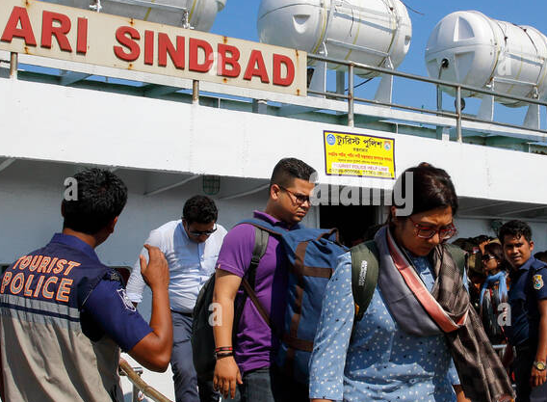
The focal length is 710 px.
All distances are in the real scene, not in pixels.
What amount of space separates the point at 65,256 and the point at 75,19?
430cm

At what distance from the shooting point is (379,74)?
33.5 ft

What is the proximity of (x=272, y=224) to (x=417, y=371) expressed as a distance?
3.99ft

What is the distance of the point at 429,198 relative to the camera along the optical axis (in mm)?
2373

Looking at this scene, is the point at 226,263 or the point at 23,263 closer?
the point at 23,263

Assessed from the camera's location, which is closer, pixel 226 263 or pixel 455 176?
pixel 226 263

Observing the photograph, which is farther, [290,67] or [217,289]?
[290,67]

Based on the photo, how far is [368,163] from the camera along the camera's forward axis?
24.4ft

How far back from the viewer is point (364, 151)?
293 inches

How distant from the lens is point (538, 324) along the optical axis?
13.6 feet

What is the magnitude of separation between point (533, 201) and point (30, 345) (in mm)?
7336

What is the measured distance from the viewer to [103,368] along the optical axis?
8.42ft

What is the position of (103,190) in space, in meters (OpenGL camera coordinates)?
(-0.61, 0.04, -2.69)

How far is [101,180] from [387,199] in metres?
5.26

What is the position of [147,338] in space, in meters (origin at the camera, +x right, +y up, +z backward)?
(-0.41, -0.46, -2.44)

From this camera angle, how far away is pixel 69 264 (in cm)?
253

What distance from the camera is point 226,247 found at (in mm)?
3392

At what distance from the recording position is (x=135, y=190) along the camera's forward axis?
22.9ft

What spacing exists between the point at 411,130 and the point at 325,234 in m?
7.06

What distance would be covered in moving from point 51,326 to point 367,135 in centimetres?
535

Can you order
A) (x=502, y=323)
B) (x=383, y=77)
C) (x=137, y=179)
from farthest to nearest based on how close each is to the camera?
(x=383, y=77), (x=137, y=179), (x=502, y=323)

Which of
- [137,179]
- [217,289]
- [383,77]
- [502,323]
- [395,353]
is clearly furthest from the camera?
[383,77]

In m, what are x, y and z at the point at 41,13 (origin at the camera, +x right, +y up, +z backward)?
(-1.89, 1.55, -6.28)
